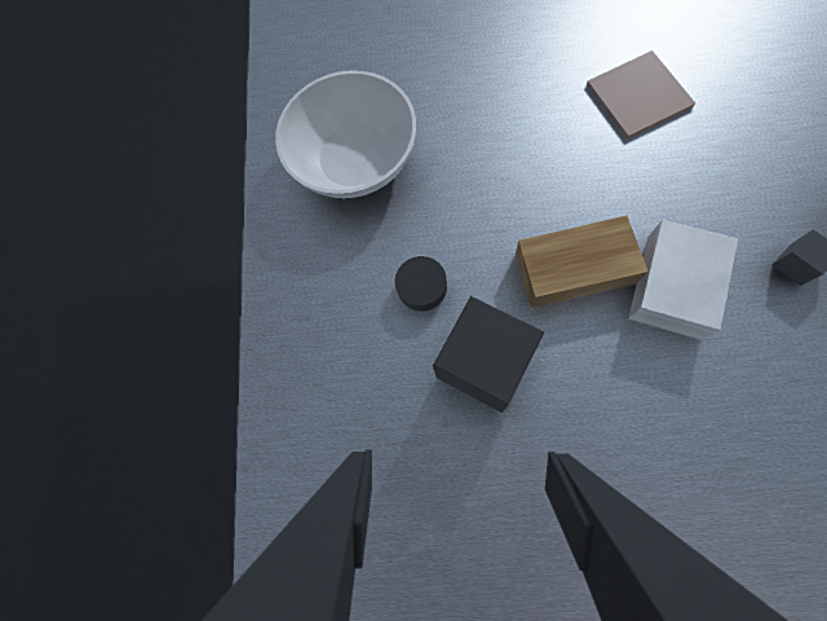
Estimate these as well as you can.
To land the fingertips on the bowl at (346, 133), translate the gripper 0.07 m to the left, 0.12 m up and 0.35 m forward.
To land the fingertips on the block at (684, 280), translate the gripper 0.18 m to the right, 0.01 m up and 0.22 m forward.
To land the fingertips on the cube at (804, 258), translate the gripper 0.27 m to the right, 0.02 m up and 0.23 m forward.
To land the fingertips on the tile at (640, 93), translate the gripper 0.18 m to the right, 0.15 m up and 0.34 m forward.
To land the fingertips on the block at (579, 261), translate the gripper 0.11 m to the right, 0.02 m up and 0.24 m forward.
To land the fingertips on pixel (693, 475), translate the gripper 0.18 m to the right, 0.12 m down and 0.18 m forward.
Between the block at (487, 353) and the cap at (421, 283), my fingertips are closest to the block.
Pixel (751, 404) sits 0.31 m from the gripper's fingertips.
